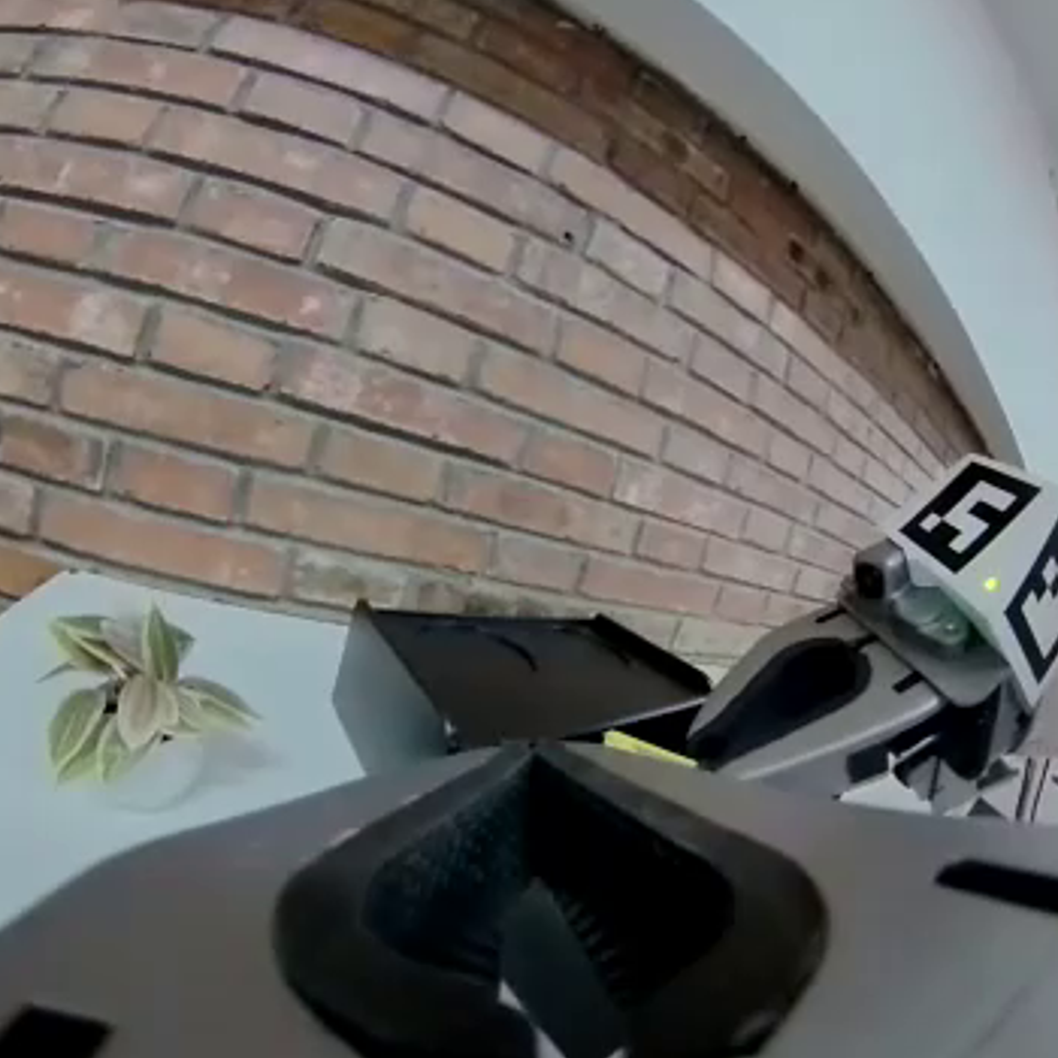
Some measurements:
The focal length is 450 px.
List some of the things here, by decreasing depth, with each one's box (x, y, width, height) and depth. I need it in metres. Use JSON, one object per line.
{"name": "black box", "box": [333, 602, 377, 172], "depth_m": 0.214}
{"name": "green potted plant", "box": [45, 605, 212, 202], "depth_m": 0.130}

